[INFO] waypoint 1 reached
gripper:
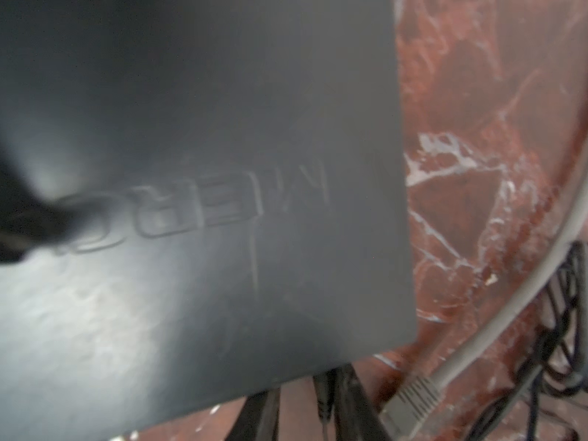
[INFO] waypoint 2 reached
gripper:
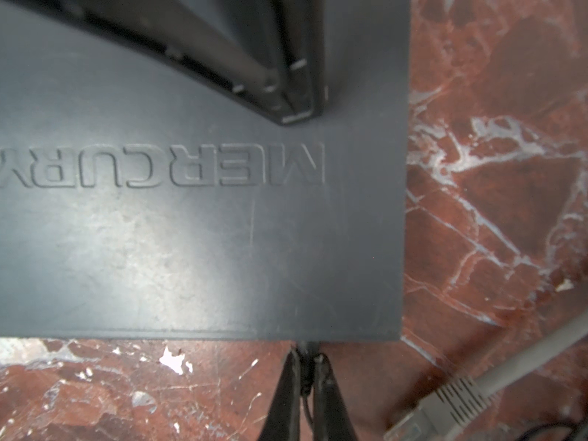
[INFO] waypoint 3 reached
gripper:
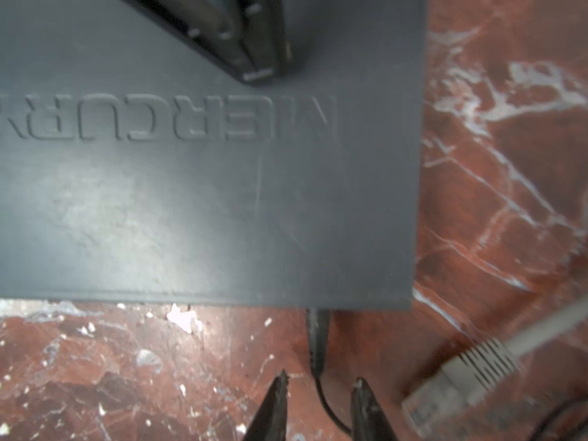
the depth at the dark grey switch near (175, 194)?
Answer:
About 0.084 m
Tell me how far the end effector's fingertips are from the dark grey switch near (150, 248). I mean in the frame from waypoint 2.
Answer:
About 0.066 m
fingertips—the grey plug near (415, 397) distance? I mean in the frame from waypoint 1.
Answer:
About 0.052 m
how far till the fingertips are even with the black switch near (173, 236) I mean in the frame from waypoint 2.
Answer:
About 0.009 m
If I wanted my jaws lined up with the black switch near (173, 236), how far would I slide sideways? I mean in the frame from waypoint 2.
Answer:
0.041 m left
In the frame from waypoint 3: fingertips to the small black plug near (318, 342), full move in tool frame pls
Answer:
0.002 m right, then 0.009 m up, then 0.012 m forward
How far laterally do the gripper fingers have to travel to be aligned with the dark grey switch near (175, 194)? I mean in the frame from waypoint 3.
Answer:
0.043 m left
